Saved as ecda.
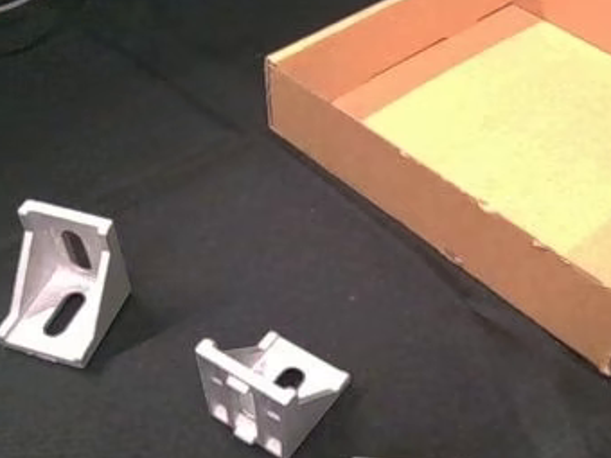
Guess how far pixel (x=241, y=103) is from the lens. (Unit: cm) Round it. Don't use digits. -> Thirty-seven centimetres.
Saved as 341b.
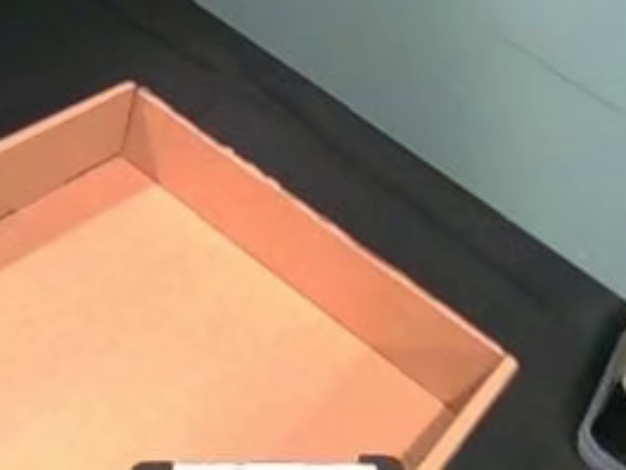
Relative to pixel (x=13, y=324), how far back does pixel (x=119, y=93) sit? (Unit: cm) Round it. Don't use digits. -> Six centimetres.
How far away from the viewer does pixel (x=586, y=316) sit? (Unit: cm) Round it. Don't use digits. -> Forty-six centimetres.
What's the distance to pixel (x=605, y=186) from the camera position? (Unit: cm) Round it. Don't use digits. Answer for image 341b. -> Seventy-five centimetres.
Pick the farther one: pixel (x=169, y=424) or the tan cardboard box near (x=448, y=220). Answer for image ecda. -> The tan cardboard box near (x=448, y=220).
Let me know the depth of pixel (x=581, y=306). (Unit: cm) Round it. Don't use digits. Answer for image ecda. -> Twenty-five centimetres.
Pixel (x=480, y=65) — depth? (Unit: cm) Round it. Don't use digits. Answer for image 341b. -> Seventy-seven centimetres.
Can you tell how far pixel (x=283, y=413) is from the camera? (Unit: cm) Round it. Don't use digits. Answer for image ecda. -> Twenty-one centimetres.
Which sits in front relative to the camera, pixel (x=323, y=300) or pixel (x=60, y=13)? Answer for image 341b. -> Pixel (x=323, y=300).
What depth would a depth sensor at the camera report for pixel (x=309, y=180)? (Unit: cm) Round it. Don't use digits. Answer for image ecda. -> Thirty-three centimetres.
